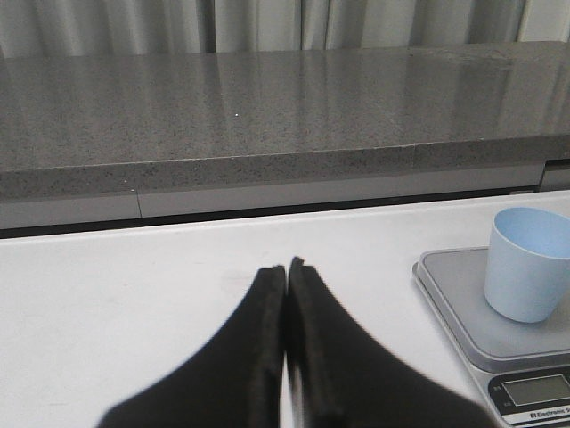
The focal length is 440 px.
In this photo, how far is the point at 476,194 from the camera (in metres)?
0.661

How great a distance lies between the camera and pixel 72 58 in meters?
1.032

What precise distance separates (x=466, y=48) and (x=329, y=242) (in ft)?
2.643

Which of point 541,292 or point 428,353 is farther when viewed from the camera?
point 428,353

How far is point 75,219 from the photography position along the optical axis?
0.576 metres

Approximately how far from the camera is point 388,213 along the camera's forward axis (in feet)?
2.007

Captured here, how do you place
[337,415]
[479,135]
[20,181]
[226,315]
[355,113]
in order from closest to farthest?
[337,415], [226,315], [20,181], [479,135], [355,113]

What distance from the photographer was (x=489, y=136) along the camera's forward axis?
23.83 inches

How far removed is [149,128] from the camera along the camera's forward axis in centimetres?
64.2

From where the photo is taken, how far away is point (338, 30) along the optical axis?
111.7cm

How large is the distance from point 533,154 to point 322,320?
0.638 meters

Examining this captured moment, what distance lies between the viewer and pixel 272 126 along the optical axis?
64.8 cm

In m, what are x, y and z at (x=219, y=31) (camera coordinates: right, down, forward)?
(-0.161, -0.395, 1.067)

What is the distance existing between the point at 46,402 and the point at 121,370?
2.39 inches

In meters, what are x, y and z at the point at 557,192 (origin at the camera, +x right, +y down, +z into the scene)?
(0.410, -0.003, 0.665)

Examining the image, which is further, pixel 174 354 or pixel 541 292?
pixel 174 354

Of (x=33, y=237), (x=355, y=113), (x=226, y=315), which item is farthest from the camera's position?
(x=355, y=113)

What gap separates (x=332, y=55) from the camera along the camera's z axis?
41.49 inches

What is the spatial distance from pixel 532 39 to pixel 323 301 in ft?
4.452

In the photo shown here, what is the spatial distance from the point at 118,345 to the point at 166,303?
2.49 inches

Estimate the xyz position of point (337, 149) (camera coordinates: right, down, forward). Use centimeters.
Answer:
(6.7, -5.9, 57.3)

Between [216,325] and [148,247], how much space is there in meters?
0.165

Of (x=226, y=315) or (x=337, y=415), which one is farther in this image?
(x=226, y=315)
